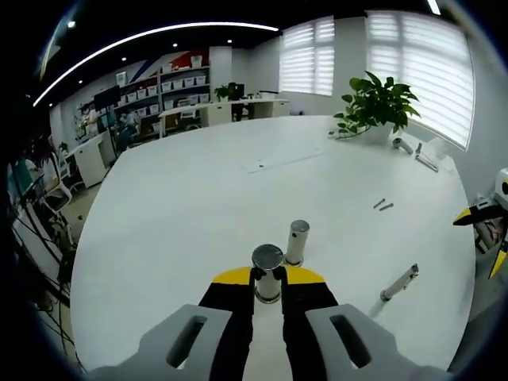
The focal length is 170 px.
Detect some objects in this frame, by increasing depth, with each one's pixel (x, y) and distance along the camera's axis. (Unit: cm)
green potted plant: [376, 109], 56.6 cm
white office desk: [214, 113], 243.2 cm
white storage box: [141, 94], 298.4 cm
white storage box: [152, 90], 311.0 cm
white storage box: [166, 86], 327.2 cm
white storage box: [190, 82], 357.3 cm
white storage box: [200, 80], 370.4 cm
white storage box: [193, 99], 389.7 cm
white storage box: [203, 98], 403.6 cm

